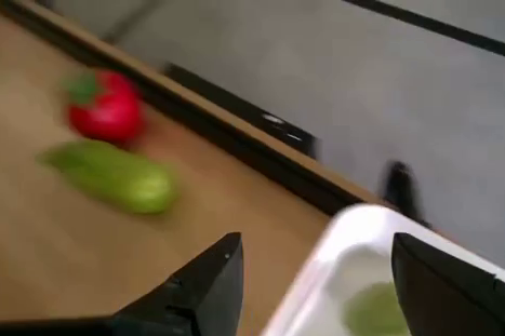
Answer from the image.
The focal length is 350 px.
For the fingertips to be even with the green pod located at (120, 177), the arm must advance 6.9in.
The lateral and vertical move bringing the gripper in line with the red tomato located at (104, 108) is 6.7in left and 0.7in up.
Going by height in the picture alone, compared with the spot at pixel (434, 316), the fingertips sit higher.
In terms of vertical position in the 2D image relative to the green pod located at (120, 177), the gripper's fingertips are further down.
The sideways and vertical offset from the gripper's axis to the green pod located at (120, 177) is 5.7in left and 1.2in down.
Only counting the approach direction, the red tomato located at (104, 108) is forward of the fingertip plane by 8.6in.
